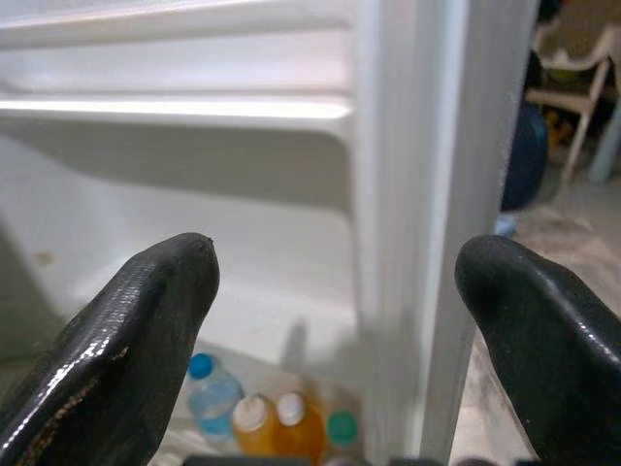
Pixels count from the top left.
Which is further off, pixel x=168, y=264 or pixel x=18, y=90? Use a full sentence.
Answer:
Of the two, pixel x=168, y=264 and pixel x=18, y=90, the farther is pixel x=18, y=90.
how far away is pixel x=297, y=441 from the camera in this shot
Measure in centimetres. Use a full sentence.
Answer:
Pixel x=297, y=441 has a depth from the camera of 45.0 cm.
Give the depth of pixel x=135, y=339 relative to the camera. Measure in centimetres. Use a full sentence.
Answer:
Pixel x=135, y=339 appears at a camera distance of 6.2 cm.
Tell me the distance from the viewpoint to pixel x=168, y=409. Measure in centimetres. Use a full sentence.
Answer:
The z-distance from the camera to pixel x=168, y=409 is 7.6 cm.
